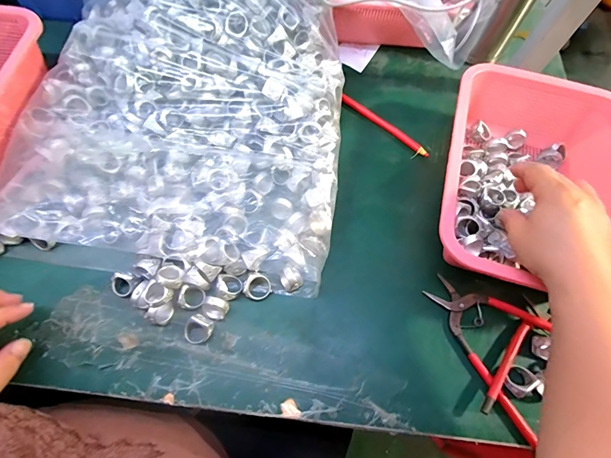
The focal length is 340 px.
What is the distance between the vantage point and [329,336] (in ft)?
1.109

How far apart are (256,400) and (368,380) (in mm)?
106

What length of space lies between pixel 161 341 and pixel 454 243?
0.965 ft

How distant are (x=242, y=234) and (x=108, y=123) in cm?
21.0

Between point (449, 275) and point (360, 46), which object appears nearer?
point (449, 275)

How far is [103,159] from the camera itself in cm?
37.2

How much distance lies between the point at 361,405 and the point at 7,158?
0.450m

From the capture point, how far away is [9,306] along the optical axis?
0.291 metres

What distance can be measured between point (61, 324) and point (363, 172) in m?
0.362

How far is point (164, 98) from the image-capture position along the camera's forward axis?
400 mm

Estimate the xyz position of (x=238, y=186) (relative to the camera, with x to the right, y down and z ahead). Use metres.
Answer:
(-0.074, -0.047, 0.375)

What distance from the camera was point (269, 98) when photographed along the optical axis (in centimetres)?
39.2

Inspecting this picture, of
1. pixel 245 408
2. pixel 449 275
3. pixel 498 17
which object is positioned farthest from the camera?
pixel 498 17

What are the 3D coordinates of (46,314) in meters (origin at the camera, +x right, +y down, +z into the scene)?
(-0.255, 0.084, 0.334)

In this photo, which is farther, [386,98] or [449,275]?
[386,98]

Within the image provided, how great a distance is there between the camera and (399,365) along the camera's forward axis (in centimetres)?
32.9

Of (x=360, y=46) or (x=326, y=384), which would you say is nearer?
(x=326, y=384)

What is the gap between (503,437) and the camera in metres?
0.305

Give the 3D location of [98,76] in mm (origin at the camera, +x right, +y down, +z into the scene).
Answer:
(-250, -184, 410)

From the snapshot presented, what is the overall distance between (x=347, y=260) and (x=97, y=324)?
0.260m

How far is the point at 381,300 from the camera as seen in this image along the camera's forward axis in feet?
1.164

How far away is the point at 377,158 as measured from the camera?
433mm

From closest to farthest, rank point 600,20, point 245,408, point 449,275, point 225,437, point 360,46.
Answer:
point 245,408 < point 449,275 < point 225,437 < point 360,46 < point 600,20
